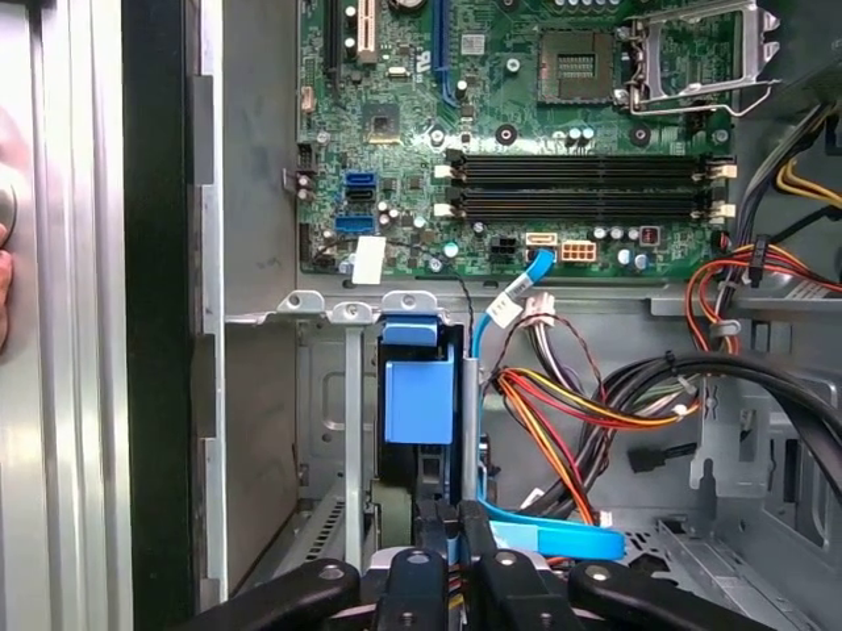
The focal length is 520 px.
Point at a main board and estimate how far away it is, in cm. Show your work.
Pixel: (469, 132)
Endpoints: (299, 139), (730, 139)
Size in pixels = 730 − 299 = 431 px
True size ≈ 24.5 cm
Distance from the camera = focal length × true size / size in pixels = 520 × 24.5 / 431 = 29.6 cm
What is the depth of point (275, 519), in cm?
26.7
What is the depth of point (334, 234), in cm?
30.4
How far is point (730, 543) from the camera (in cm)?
28.9
